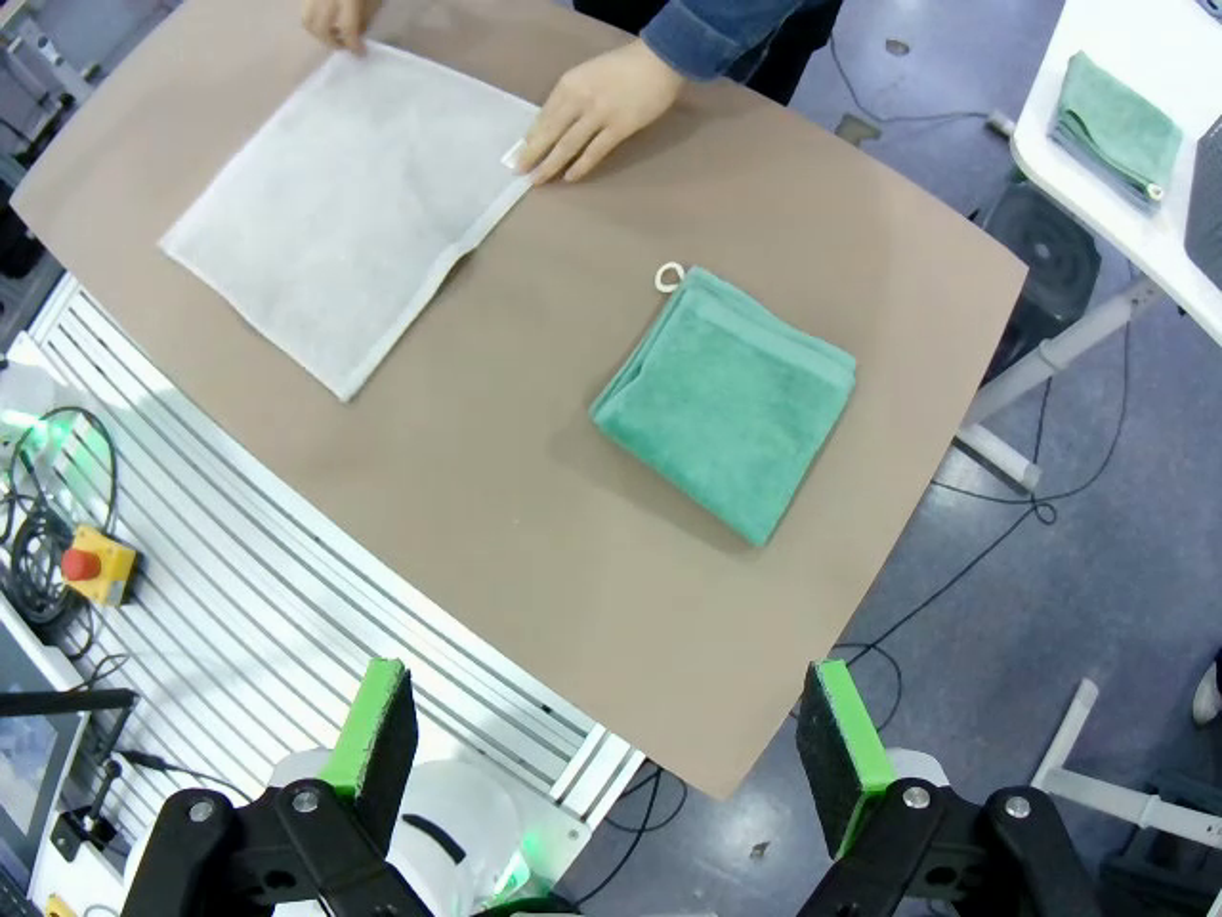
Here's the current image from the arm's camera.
Q1. Confirm or deny: the mint green towel @ x=728, y=400 is wider than 0.1 m. True or false?
A1. True.

Q2. In this picture, how far from the camera is the mint green towel @ x=728, y=400 in m?
A2. 0.553 m.

